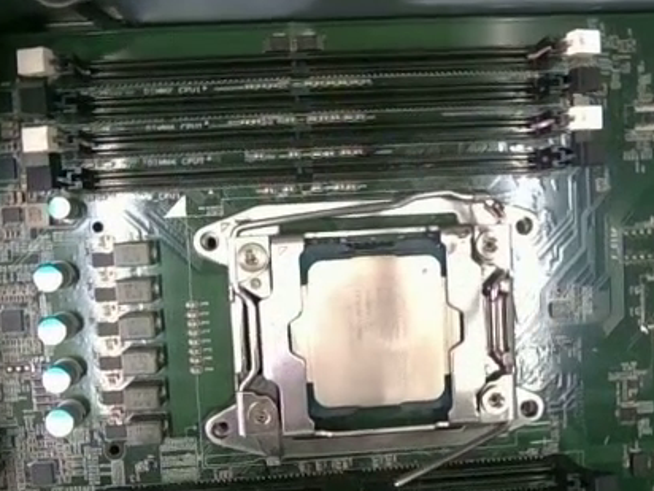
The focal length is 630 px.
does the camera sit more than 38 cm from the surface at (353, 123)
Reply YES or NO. NO.
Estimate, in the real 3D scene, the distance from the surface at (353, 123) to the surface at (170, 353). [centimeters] 8.8 cm
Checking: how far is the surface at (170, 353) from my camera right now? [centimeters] 18.8 cm or so.
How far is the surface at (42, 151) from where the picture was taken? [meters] It's 0.166 m away.
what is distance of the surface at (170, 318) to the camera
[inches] About 7.4 in.
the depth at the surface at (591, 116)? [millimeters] Close to 175 mm.
